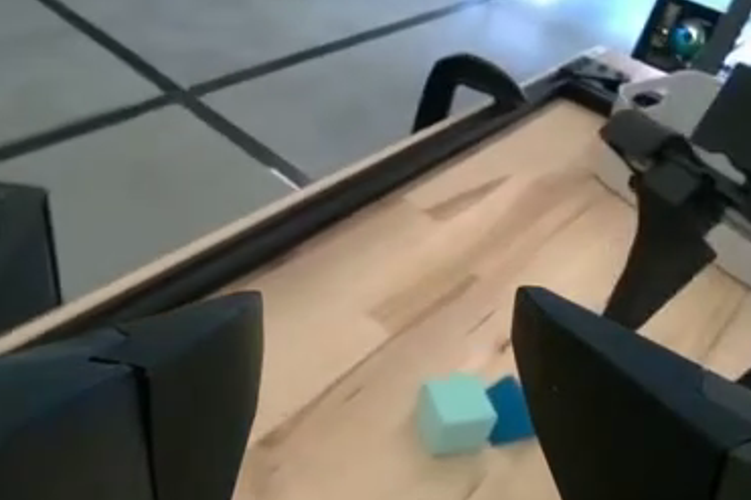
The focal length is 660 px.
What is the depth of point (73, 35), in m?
2.49
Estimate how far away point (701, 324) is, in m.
0.46
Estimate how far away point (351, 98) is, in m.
2.41
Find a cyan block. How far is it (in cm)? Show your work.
Pixel: (456, 413)
Opposite edges: (444, 378), (466, 452)
Size in pixels = sqrt((466 - 444)**2 + (452 - 378)**2) = 77 px
Physical size ~ 4.1 cm
Distance from the camera = focal length * physical size / size in pixels = 660 * 4.1 / 77 = 35.1 cm
